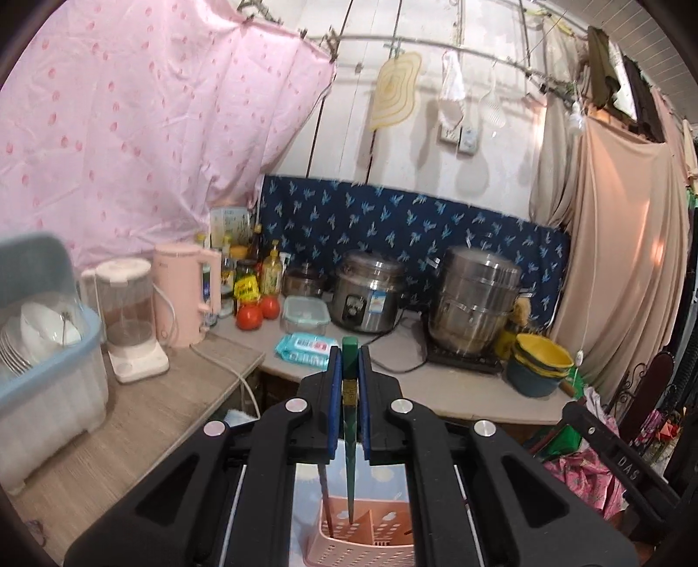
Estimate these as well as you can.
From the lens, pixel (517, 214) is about 107.7cm away.
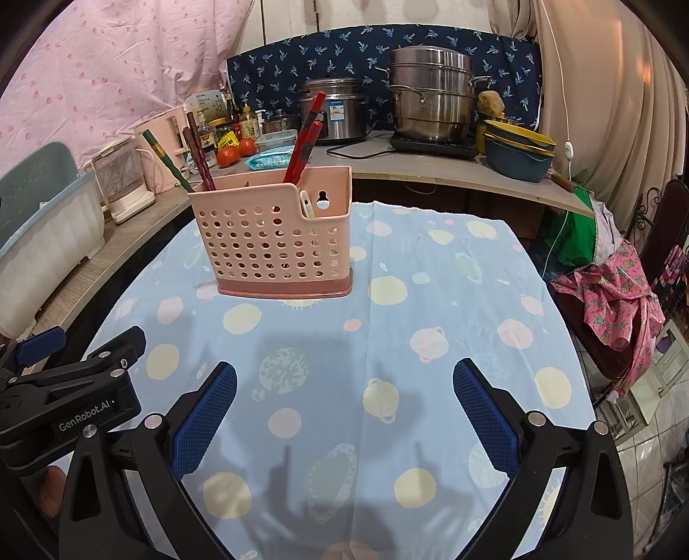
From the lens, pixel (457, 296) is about 31.9cm away.
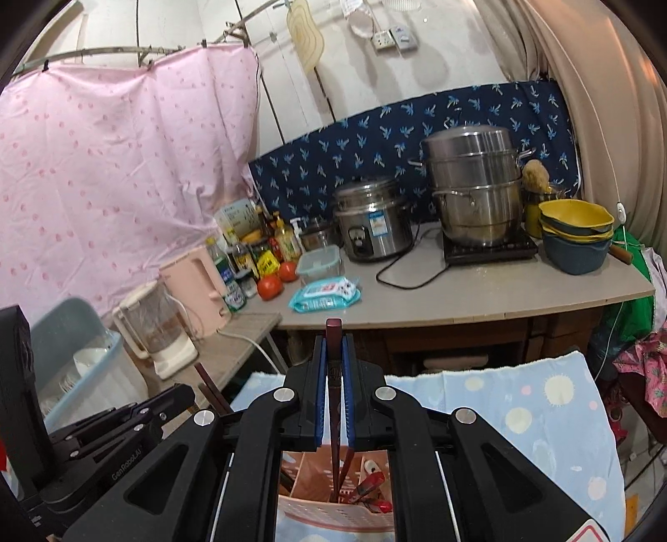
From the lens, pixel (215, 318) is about 69.2cm away.
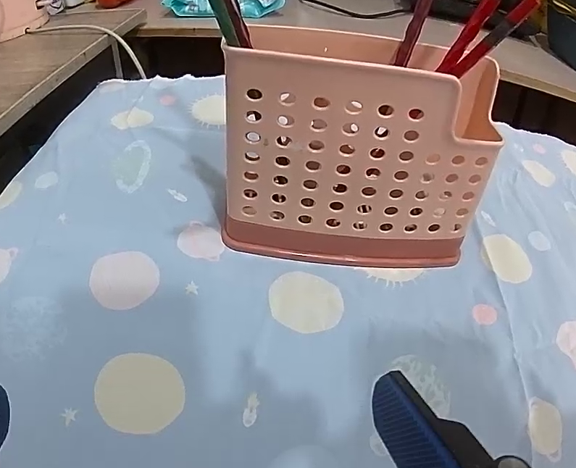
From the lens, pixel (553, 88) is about 60.1cm away.
